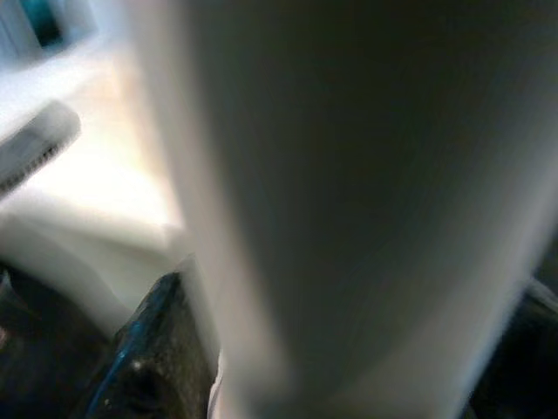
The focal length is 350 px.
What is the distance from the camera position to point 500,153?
0.06 meters

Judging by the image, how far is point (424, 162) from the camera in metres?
0.05

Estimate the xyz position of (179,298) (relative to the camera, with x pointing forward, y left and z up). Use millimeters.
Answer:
(72, 21, -19)

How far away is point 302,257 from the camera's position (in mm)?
60

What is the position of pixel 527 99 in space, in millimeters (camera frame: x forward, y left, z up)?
(52, -36, 15)

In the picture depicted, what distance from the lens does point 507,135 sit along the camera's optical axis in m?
0.06

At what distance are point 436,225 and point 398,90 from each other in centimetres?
2.2

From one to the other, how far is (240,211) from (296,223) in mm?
11

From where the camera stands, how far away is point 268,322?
2.71 inches

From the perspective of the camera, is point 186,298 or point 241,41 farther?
point 186,298

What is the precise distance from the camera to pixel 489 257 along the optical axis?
0.215 feet

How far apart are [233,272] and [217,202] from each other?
0.01 meters

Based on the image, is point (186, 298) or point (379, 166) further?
point (186, 298)

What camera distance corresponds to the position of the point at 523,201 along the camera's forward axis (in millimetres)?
63

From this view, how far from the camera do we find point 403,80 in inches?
1.94

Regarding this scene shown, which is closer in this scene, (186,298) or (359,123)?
(359,123)

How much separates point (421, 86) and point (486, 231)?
0.03 meters

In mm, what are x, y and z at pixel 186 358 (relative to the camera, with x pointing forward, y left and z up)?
(67, 18, -29)

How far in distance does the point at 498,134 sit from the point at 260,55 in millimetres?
39

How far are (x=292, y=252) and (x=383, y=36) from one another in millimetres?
35

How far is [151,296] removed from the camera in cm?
7.6
